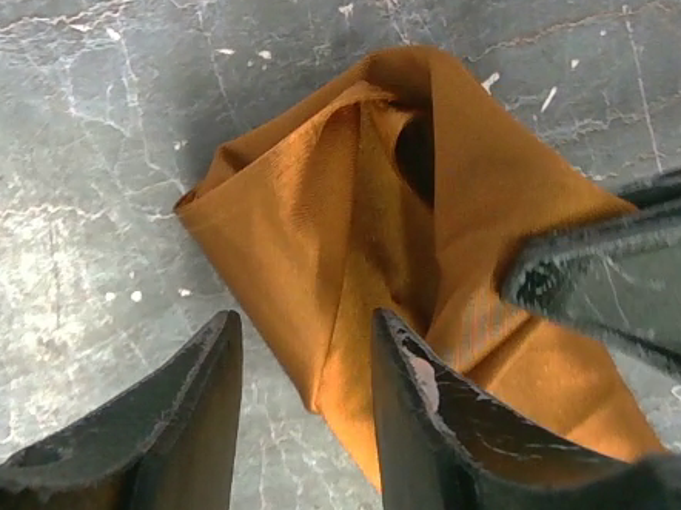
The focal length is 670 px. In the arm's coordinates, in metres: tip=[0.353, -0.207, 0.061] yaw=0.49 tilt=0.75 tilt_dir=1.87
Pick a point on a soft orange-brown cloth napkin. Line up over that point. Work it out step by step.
Soft orange-brown cloth napkin: pixel (367, 207)
Spot straight below the gripper: (290, 306)
Offset right in the image ≈ 0.021 m
Offset up in the image ≈ 0.025 m
Image right, in the arm's axes = (cos(yaw), sin(yaw)) = (cos(0.49), sin(0.49)) = (0.882, 0.471)
Image up, in the arm's axes = (-sin(yaw), cos(yaw)) = (-0.471, 0.882)
Move = offset right × image right + offset up × image up = 0.021 × (0.882, 0.471) + 0.025 × (-0.471, 0.882) = (0.007, 0.032) m
Goal = tip + move = (0.353, -0.207) + (0.007, 0.032) = (0.360, -0.175) m
Distance to move = √(0.007² + 0.032²) = 0.033 m
Lined up already (within 0.02 m)? 0.033 ≥ 0.02, so no
